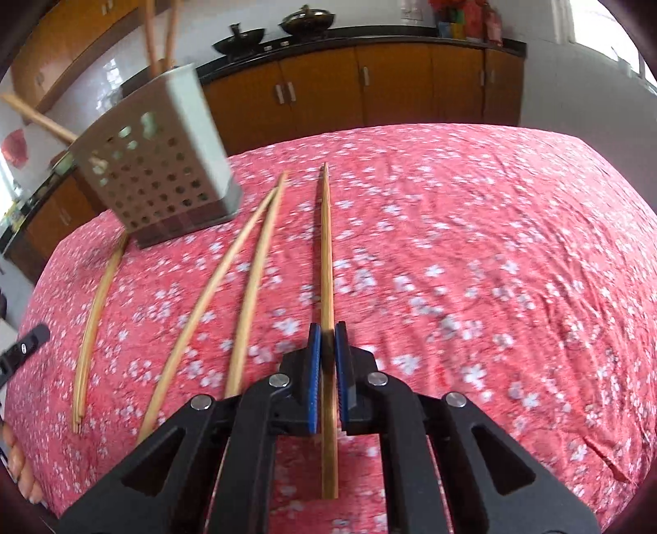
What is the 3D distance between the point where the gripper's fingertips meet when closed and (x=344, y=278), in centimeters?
3.8

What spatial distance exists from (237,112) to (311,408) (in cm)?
134.5

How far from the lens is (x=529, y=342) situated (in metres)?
0.101

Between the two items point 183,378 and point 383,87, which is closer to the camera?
point 183,378

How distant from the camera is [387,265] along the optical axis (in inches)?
6.03

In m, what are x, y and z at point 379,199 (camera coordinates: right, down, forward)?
(0.041, -0.054, 0.196)

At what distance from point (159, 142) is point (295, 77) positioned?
3.768ft

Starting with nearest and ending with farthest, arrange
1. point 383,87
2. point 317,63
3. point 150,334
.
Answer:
point 150,334 < point 317,63 < point 383,87

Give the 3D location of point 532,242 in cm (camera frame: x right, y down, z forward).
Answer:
(15.2, -1.8, 14.2)

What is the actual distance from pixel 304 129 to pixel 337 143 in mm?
1079

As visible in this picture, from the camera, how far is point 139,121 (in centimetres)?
12.4

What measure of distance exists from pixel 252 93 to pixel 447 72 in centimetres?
103.9

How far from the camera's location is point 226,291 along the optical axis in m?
0.161

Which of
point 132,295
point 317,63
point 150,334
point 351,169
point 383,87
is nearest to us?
point 150,334

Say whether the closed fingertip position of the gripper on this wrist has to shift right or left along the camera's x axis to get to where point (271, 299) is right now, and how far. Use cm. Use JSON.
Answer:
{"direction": "left", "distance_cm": 3.6}

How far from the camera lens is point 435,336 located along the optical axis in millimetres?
119

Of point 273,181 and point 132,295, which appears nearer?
point 132,295

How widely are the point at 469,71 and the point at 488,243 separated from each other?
1507 millimetres

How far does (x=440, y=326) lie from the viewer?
0.121 metres

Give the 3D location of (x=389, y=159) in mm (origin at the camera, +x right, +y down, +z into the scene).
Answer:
(63, -110, 237)

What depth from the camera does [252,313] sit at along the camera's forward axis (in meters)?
0.145

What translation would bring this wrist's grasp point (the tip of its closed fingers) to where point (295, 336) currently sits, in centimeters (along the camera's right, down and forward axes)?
(-1.9, 0.1, 0.4)

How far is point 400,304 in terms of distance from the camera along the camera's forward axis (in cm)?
13.4

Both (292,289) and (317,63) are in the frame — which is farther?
(317,63)

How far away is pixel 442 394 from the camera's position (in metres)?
0.099

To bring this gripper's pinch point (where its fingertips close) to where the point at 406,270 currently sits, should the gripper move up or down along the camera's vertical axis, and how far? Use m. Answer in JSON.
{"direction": "up", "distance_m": 0.034}

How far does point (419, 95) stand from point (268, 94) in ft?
2.590
